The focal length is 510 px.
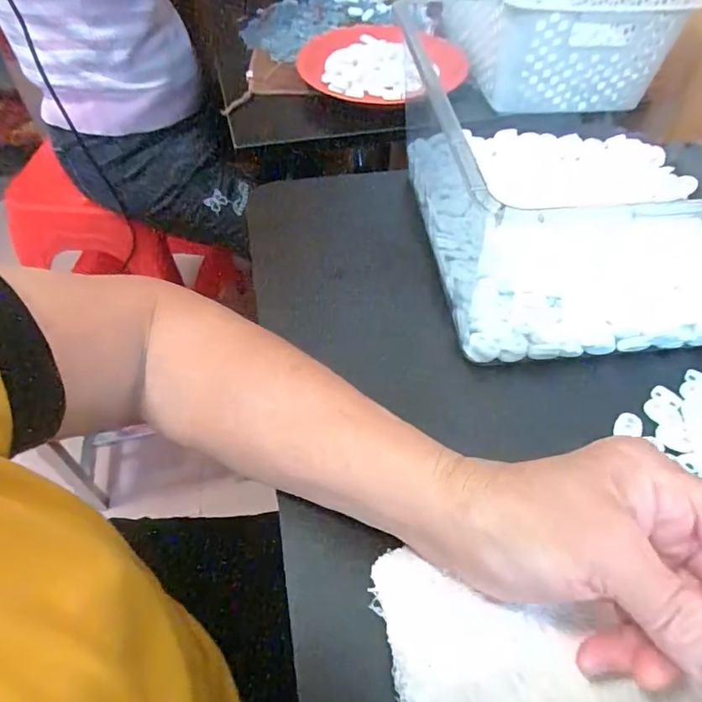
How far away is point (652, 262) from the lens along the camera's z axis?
38.8cm

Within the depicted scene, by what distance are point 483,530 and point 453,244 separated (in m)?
0.256

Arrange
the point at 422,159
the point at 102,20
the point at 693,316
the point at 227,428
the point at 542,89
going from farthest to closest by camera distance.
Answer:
the point at 102,20
the point at 542,89
the point at 422,159
the point at 693,316
the point at 227,428

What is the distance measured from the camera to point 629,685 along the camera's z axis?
22.5cm

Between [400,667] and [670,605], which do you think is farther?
[400,667]

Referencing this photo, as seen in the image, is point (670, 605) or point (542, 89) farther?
point (542, 89)

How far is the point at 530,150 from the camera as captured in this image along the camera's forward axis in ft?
1.649

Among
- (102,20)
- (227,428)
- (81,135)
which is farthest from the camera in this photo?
(81,135)

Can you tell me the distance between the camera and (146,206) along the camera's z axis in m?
0.837

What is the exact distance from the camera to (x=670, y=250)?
39.7cm

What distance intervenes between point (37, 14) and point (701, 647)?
883mm

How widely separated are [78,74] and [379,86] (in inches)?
17.11

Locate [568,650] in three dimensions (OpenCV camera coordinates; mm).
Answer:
(99, 136, 233)

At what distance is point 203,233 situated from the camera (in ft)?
2.855

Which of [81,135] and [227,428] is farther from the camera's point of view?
[81,135]

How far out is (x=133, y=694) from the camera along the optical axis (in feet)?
0.755

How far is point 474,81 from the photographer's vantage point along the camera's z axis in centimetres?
60.9

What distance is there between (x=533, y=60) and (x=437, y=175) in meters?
0.207

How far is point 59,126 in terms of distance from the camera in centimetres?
76.2

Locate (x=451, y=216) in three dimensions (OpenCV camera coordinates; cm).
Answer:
(8.4, -11.3, 43.1)

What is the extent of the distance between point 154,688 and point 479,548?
172 mm

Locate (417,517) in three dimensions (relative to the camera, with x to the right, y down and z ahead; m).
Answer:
(0.030, 0.075, 0.233)

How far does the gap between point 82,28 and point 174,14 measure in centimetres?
18.5
